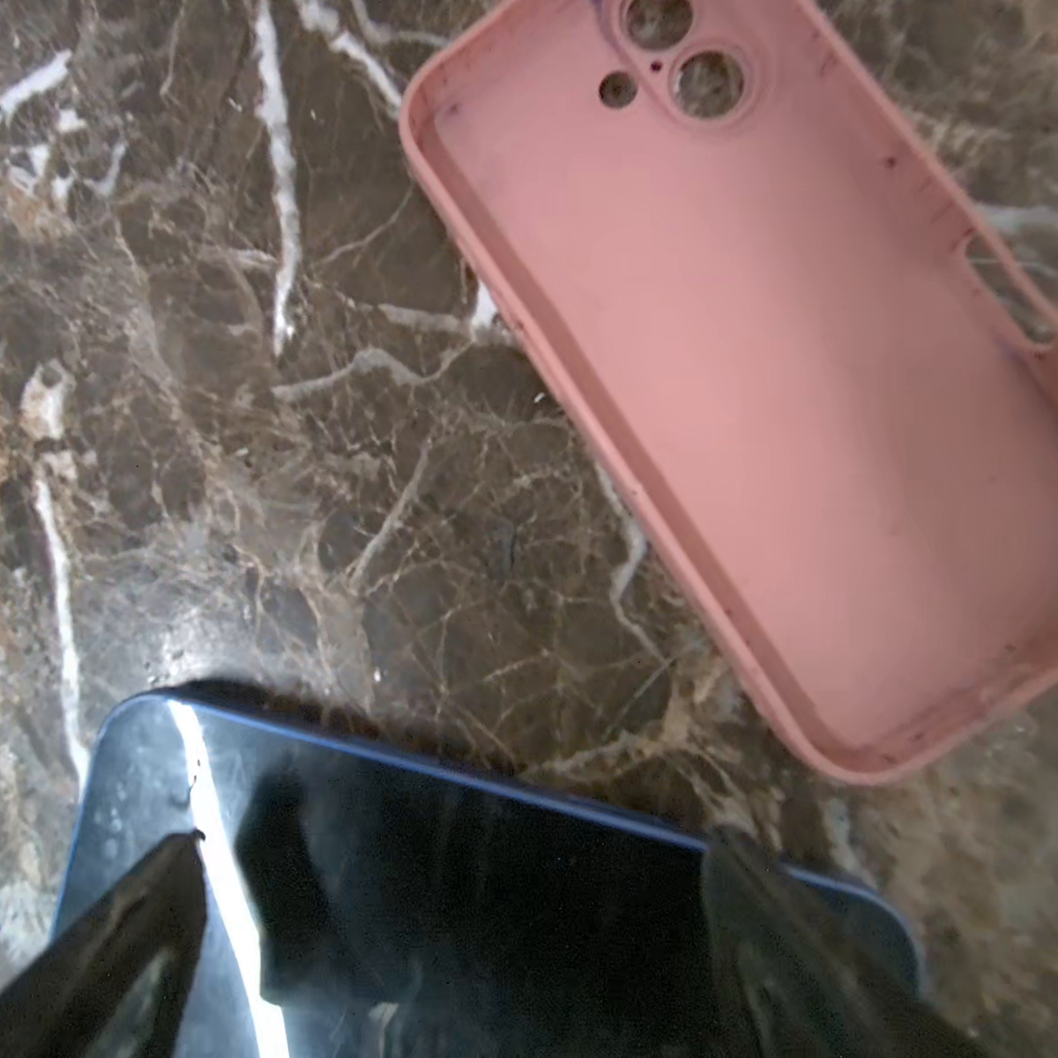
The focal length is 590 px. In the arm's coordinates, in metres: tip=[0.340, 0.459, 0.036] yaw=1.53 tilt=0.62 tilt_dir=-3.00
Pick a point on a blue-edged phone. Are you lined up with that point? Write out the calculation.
Blue-edged phone: at (478, 924)
Going straight down, the gripper lands at: (454, 837)
Error right in the image ≈ 0.004 m
Error up in the image ≈ -0.014 m
Image right, in the arm's axes = (cos(yaw), sin(yaw)) = (cos(1.53), sin(1.53)) = (0.041, 0.999)
Image up, in the arm's axes = (-sin(yaw), cos(yaw)) = (-0.999, 0.041)
Move = error right × image right + error up × image up = 0.004 × (0.041, 0.999) + (-0.014) × (-0.999, 0.041) = (0.014, 0.003) m
Goal = tip + move = (0.340, 0.459) + (0.014, 0.003) = (0.354, 0.462) m
Distance to move = √(0.014² + 0.003²) = 0.014 m
Lined up (within 0.02 m)? 0.014 < 0.02, so yes
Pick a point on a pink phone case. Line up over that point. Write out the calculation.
Pink phone case: at (798, 413)
Going straight down, the gripper lands at: (454, 837)
Error right in the image ≈ 0.065 m
Error up in the image ≈ 0.071 m
Image right, in the arm's axes = (cos(yaw), sin(yaw)) = (cos(1.53), sin(1.53)) = (0.041, 0.999)
Image up, in the arm's axes = (-sin(yaw), cos(yaw)) = (-0.999, 0.041)
Move = error right × image right + error up × image up = 0.065 × (0.041, 0.999) + 0.071 × (-0.999, 0.041) = (-0.068, 0.068) m
Goal = tip + move = (0.340, 0.459) + (-0.068, 0.068) = (0.272, 0.527) m
Distance to move = √((-0.068)² + 0.068²) = 0.096 m
Lined up to begin with (within 0.02 m)? 0.096 ≥ 0.02, so no
